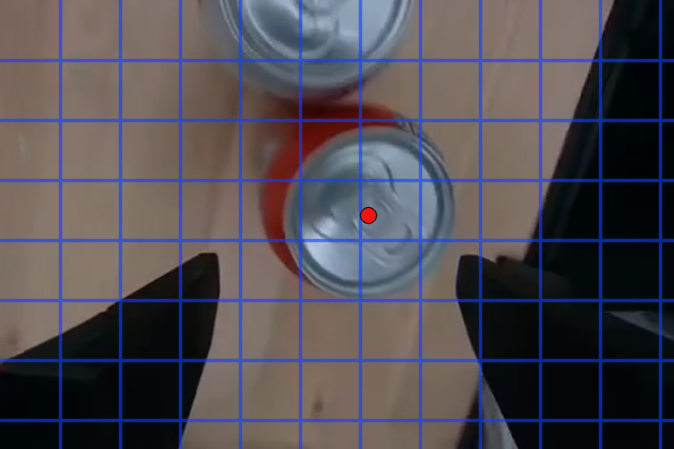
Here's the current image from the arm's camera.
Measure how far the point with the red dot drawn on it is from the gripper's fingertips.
My estimate: 34 mm.
